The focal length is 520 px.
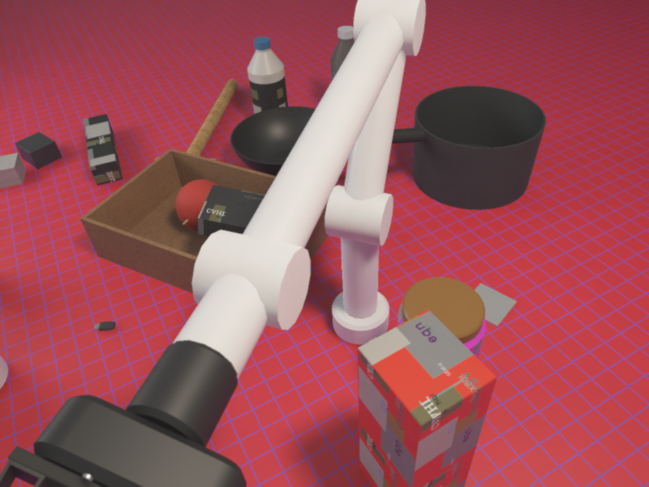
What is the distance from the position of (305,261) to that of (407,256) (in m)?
0.437

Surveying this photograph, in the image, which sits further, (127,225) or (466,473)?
(127,225)

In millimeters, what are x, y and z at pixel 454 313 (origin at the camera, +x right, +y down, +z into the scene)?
(124, 67, 497)

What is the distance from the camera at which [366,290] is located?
60.1cm

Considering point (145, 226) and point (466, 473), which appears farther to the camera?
point (145, 226)

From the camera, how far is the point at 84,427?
0.238 m

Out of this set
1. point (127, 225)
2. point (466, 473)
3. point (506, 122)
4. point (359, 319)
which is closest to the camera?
point (466, 473)

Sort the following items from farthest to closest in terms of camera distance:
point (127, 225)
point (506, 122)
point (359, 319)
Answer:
point (506, 122), point (127, 225), point (359, 319)

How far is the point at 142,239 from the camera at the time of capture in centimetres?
70.3

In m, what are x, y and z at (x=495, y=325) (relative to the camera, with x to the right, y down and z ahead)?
(0.215, 0.103, 0.657)

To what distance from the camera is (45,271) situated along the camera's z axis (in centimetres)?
77.5

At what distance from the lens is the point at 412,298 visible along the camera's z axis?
20.24 inches

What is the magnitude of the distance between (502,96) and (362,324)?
19.76 inches

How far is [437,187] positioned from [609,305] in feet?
0.978

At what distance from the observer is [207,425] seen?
0.259 metres

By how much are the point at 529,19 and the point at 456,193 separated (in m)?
0.867

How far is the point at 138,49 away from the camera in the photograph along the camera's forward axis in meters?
1.394

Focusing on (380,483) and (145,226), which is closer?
(380,483)

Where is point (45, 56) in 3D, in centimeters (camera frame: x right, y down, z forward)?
(-74.8, -50.0, 139.5)

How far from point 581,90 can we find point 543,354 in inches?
28.16

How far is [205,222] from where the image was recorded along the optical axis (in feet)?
2.302

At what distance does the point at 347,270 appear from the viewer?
1.919ft

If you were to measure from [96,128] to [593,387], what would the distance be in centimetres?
93.5
